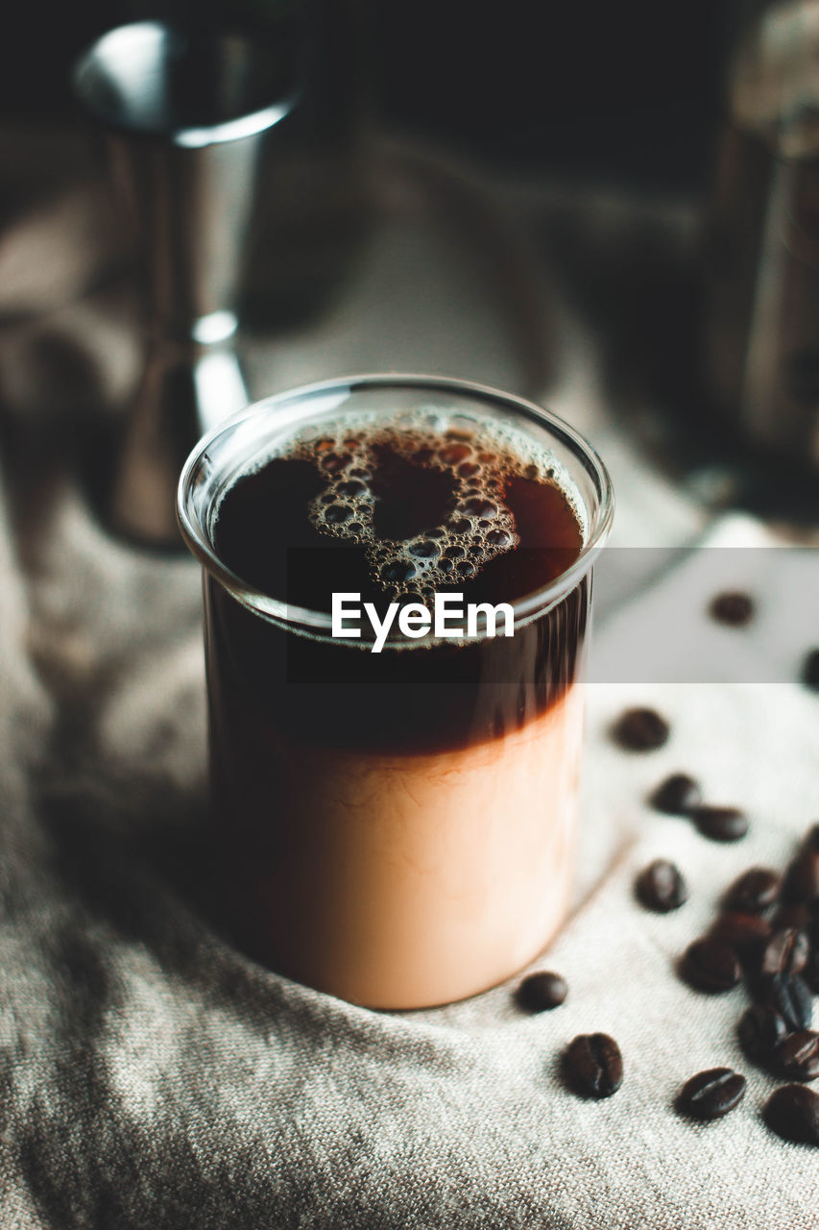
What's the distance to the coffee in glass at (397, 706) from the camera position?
358mm

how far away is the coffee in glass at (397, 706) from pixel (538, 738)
32mm

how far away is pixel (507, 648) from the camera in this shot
357mm

